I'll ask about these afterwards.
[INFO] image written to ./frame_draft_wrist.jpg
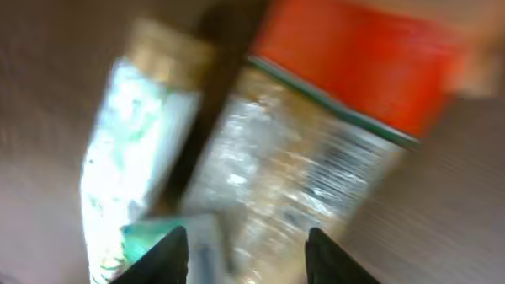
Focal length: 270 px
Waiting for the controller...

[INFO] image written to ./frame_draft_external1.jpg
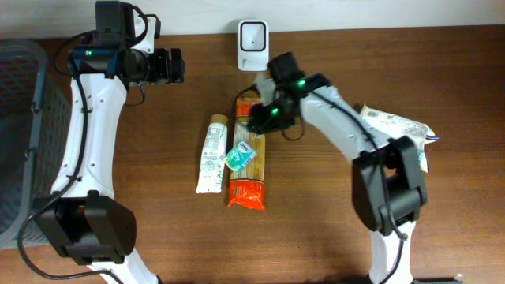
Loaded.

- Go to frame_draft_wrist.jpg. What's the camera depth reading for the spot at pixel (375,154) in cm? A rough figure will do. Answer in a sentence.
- Measured from the camera, the spot at pixel (375,154) is 13 centimeters away.
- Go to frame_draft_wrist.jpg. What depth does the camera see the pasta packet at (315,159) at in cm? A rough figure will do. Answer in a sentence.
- The estimated depth of the pasta packet at (315,159) from the camera is 13 centimeters.
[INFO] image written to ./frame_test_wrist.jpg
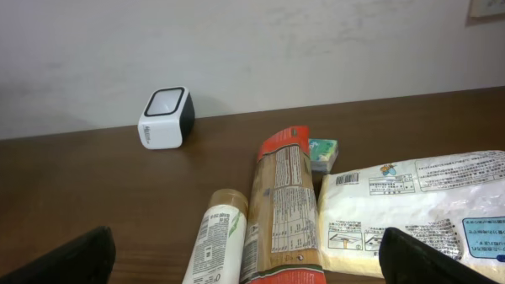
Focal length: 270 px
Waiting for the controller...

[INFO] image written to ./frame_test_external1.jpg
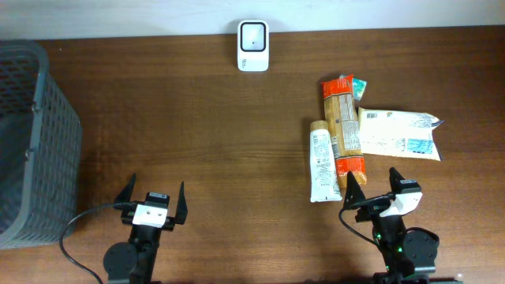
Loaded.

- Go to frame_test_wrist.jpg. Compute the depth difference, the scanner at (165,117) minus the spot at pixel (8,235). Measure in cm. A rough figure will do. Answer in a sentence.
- The camera's distance to the scanner at (165,117) is greater than its distance to the spot at pixel (8,235) by 14 centimeters.
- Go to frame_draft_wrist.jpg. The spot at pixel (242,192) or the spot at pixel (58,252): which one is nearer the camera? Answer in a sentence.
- The spot at pixel (242,192) and the spot at pixel (58,252) differ in depth, and the closer of them is the spot at pixel (242,192).
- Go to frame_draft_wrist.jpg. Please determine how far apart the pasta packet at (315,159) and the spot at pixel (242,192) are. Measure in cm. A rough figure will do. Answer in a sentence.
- Going straight from the pasta packet at (315,159) to the spot at pixel (242,192) covers 4 centimeters.
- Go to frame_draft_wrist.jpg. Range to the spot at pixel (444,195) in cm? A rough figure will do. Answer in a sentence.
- Measured from the camera, the spot at pixel (444,195) is 14 centimeters away.
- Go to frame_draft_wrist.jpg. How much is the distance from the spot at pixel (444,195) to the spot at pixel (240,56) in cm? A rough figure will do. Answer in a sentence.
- The Euclidean distance from the spot at pixel (444,195) to the spot at pixel (240,56) measures 13 centimeters.
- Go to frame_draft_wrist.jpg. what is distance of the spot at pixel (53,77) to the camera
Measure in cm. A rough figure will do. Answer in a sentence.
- The camera's distance to the spot at pixel (53,77) comes out to 25 centimeters.
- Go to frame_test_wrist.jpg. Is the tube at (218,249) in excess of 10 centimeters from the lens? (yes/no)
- Yes.
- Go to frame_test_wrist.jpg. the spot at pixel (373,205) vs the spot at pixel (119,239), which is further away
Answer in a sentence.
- Comparing the spot at pixel (119,239) and the spot at pixel (373,205), the more distant object is the spot at pixel (119,239).
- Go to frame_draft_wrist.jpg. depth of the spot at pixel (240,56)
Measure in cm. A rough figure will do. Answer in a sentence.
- In camera coordinates, the spot at pixel (240,56) has a depth of 17 centimeters.
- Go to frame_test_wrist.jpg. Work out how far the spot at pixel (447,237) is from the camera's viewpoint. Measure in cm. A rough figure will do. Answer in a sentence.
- The range from the camera to the spot at pixel (447,237) is 23 centimeters.
